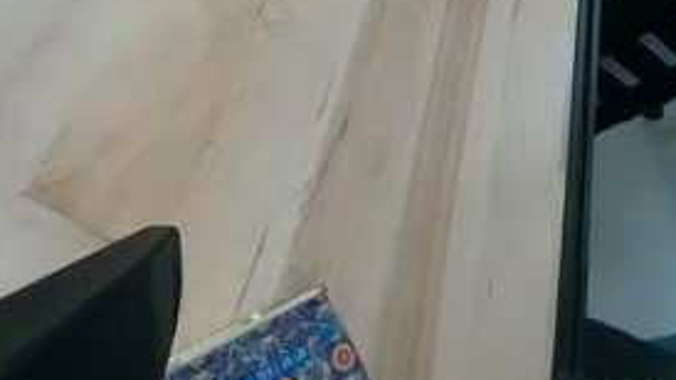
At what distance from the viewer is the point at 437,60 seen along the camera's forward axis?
38.7 centimetres

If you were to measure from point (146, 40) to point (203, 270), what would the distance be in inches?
3.39

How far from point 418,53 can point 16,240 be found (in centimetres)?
20.7

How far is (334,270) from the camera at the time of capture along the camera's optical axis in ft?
1.007

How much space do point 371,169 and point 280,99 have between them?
49 mm

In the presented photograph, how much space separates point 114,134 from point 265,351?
0.096 m

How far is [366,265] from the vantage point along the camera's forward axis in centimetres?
31.7

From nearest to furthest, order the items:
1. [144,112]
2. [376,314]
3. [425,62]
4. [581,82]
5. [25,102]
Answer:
[25,102]
[144,112]
[376,314]
[425,62]
[581,82]

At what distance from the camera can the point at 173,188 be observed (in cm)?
27.9

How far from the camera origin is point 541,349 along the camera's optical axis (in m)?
0.359

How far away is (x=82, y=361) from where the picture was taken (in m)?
0.083

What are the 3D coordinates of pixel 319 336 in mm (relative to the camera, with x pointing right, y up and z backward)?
(-5, -42, -238)

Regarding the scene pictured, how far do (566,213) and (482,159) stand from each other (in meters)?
0.059

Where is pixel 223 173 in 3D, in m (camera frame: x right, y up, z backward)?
(-0.041, 0.006, -0.292)

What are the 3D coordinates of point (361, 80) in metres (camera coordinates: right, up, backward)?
(0.011, 0.049, -0.350)

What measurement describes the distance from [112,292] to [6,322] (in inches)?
0.47

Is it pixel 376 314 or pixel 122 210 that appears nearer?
pixel 122 210

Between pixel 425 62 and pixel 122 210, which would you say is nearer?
pixel 122 210

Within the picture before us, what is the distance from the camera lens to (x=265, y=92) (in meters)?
0.317

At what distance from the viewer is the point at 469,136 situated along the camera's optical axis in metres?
0.381

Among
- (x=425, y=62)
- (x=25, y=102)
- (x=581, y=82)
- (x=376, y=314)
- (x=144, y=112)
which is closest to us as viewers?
(x=25, y=102)

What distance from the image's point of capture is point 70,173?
258 mm

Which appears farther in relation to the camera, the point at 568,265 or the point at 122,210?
the point at 568,265
